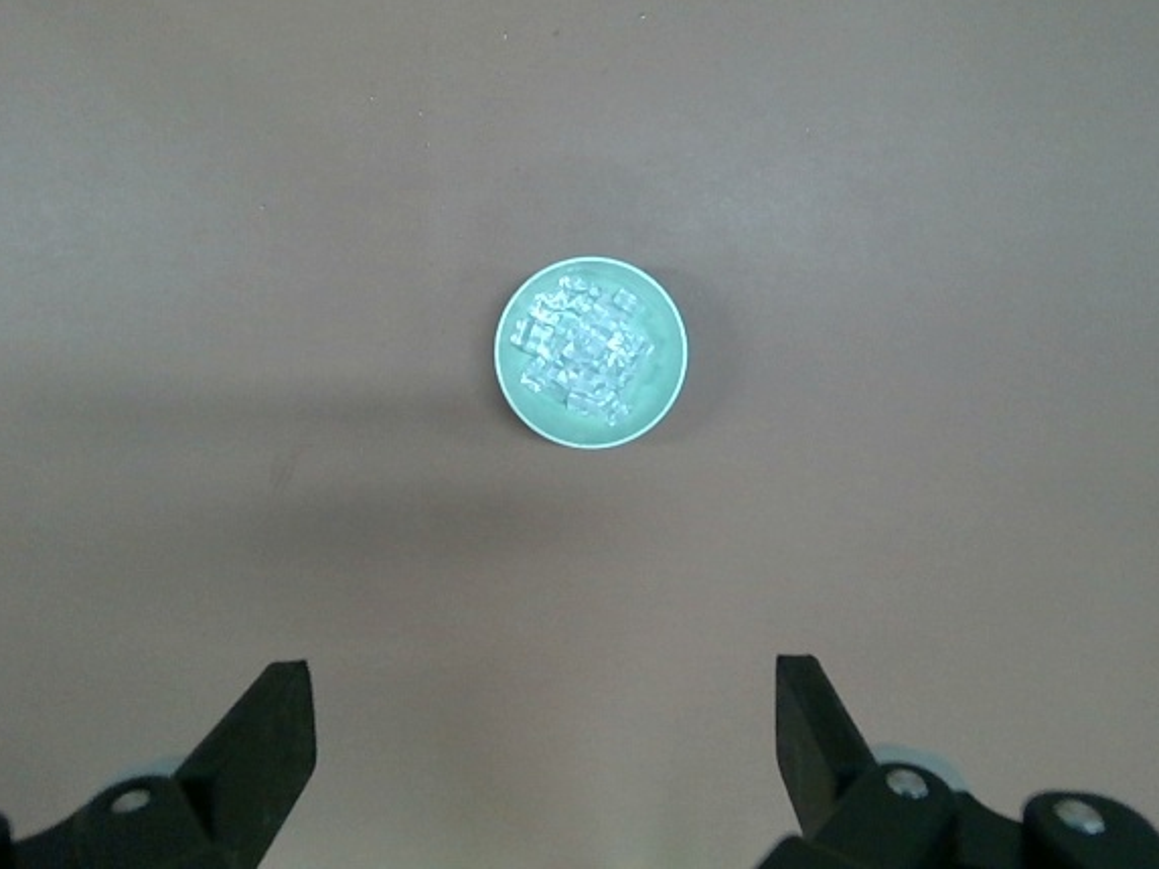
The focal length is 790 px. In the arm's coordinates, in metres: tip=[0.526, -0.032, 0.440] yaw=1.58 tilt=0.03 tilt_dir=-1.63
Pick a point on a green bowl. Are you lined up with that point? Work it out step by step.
Green bowl: pixel (653, 391)
Going straight down, the gripper lands at: (594, 402)
Error right in the picture ≈ 0.043 m
Error up in the picture ≈ 0.009 m
Picture right, in the arm's axes = (cos(yaw), sin(yaw)) = (cos(1.58), sin(1.58)) = (-0.009, 1.000)
Picture up, in the arm's axes = (-sin(yaw), cos(yaw)) = (-1.000, -0.009)
Move = error right * picture right + error up * picture up = 0.043 * (-0.009, 1.000) + 0.009 * (-1.000, -0.009) = (-0.009, 0.043) m
Target = tip + move = (0.526, -0.032) + (-0.009, 0.043) = (0.517, 0.011) m
Distance to move = sqrt((-0.009)^2 + 0.043^2) = 0.044 m
Lined up (within 0.02 m)? 0.044 >= 0.02, so no
